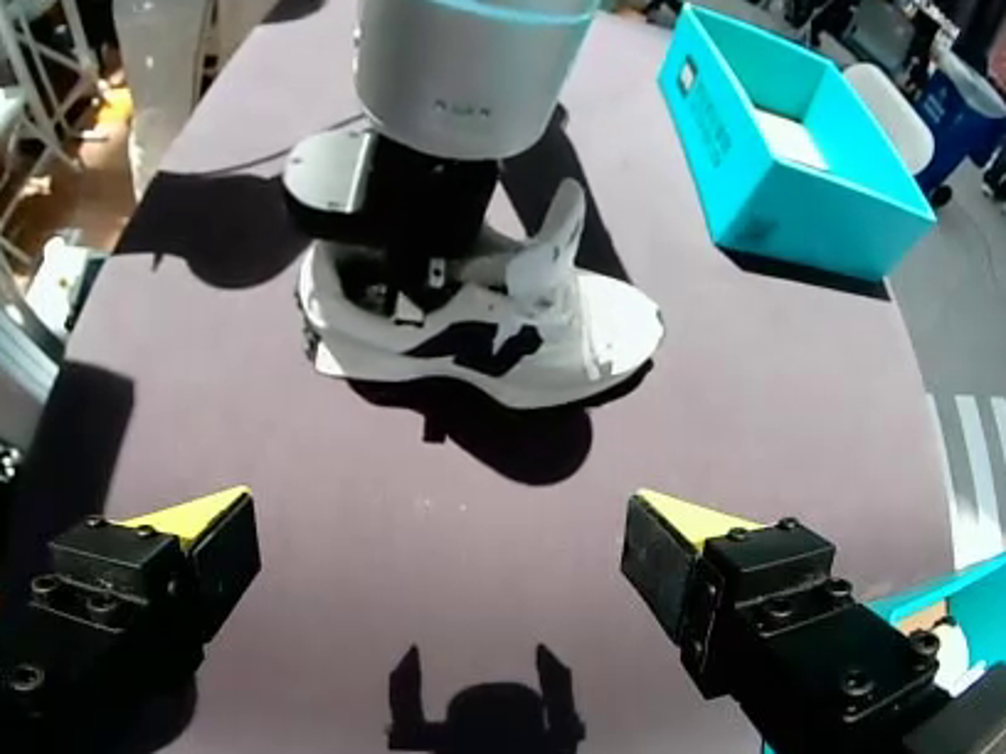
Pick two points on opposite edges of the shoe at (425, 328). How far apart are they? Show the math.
Real span ≈ 25.6 cm
Edge pixels: (313, 356), (614, 281)
Span in the image = √((614 − 313)² + (356 − 281)²) = 310 px
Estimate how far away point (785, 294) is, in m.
0.508
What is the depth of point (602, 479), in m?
0.383
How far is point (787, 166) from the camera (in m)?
0.418
